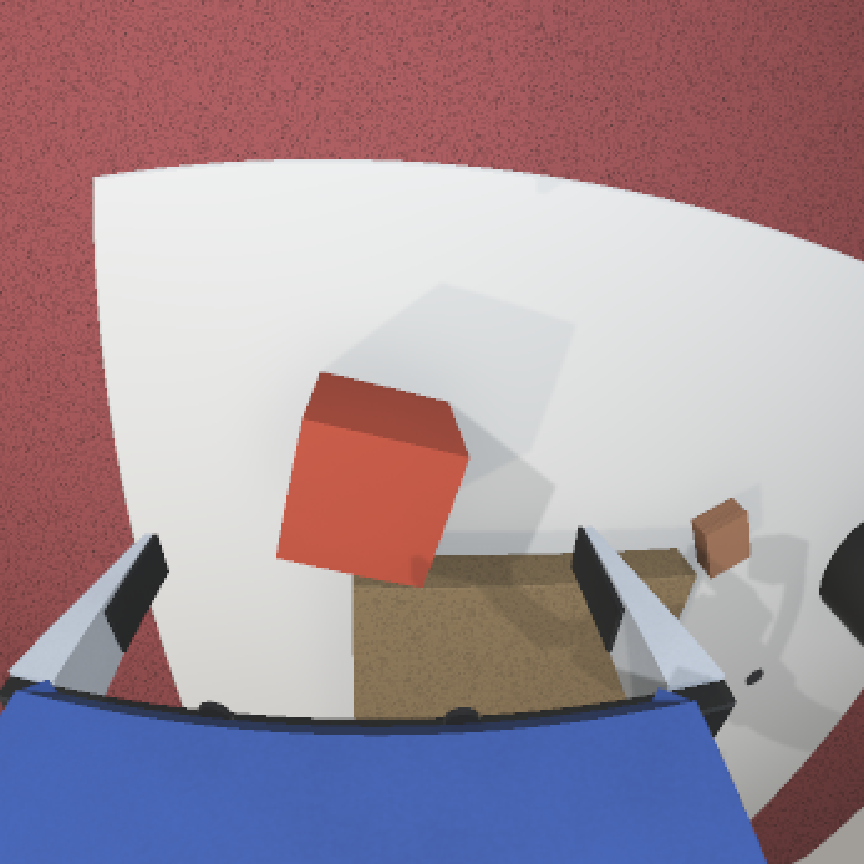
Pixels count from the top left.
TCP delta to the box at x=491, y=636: right 6.2 centimeters, down 14.0 centimeters and forward 10.8 centimeters
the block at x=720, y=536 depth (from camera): 26.9 centimeters
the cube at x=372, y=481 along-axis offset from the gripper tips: 7.5 centimeters
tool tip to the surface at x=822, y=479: 34.9 centimeters
